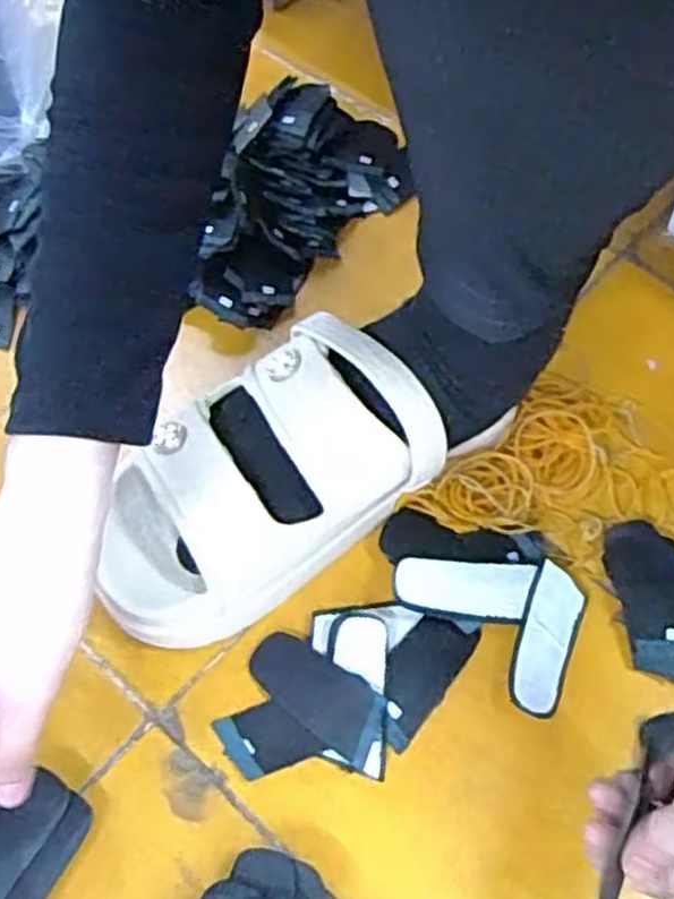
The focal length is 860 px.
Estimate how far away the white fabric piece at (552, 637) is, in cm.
42.7
